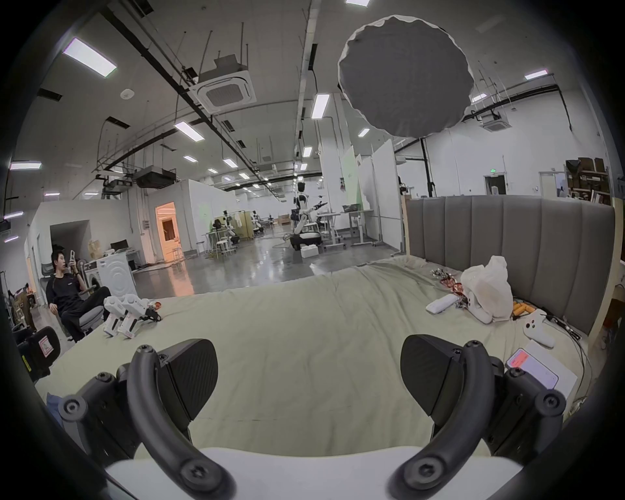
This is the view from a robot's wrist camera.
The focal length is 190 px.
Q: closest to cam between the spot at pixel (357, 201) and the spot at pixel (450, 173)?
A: The spot at pixel (357, 201)
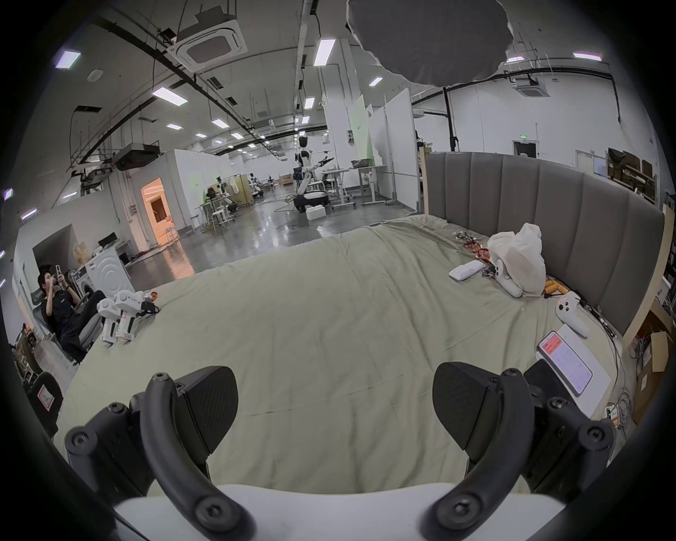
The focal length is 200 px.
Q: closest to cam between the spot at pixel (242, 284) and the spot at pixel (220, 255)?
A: The spot at pixel (242, 284)
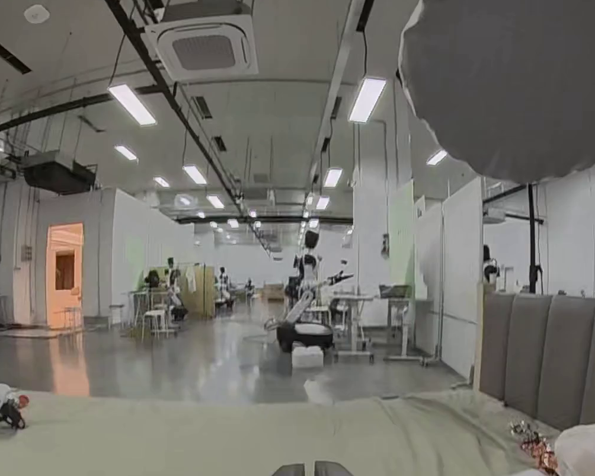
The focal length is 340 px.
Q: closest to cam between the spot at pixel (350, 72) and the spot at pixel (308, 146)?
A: The spot at pixel (350, 72)
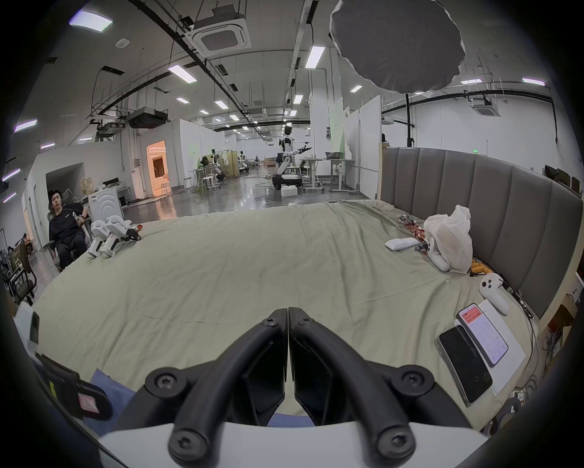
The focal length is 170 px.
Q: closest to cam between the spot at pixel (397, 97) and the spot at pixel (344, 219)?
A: The spot at pixel (344, 219)
